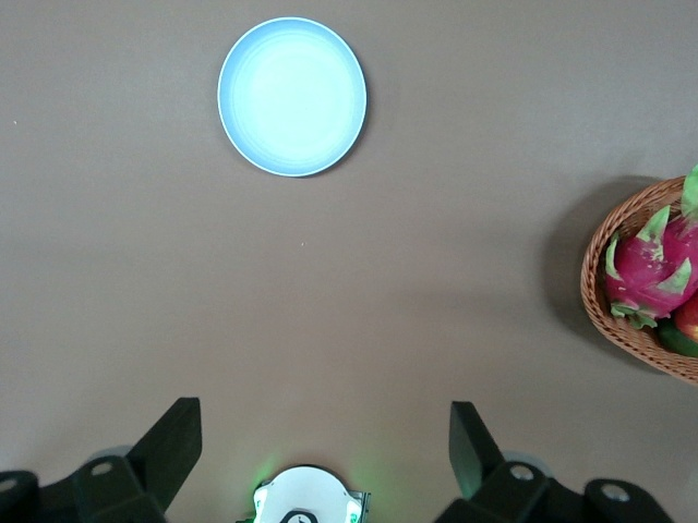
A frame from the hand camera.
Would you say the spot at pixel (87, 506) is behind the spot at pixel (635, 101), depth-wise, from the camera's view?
No
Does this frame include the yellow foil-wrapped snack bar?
No
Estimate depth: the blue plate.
570 mm
